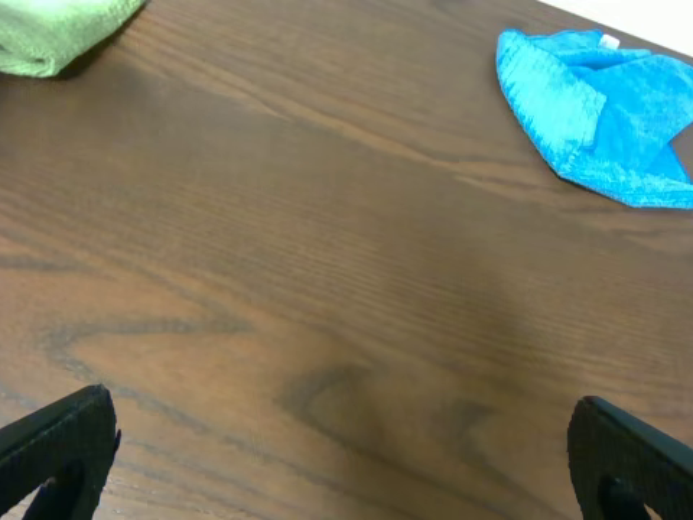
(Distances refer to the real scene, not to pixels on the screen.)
> Measure the spot at pixel (9, 337) to the spot at pixel (142, 120), straight line.
17.8 cm
> Based on this photo, what's the distance between the spot at pixel (442, 175) and the spot at pixel (630, 299)?
17.3 cm
> What's the distance between the spot at pixel (350, 400) and the spot at pixel (474, 123)?
28.2 cm
> Given the spot at pixel (142, 120) and the spot at pixel (601, 422), return the one farther from the camera.
the spot at pixel (142, 120)
> I'd like the distance from the camera to the spot at pixel (442, 175).
38.6 cm
> Tell me the distance from the viewpoint to the spot at pixel (350, 400).
27.5 cm
> Depth order question: does the spot at pixel (9, 337) come after the spot at pixel (630, 299) going away from the camera?
no
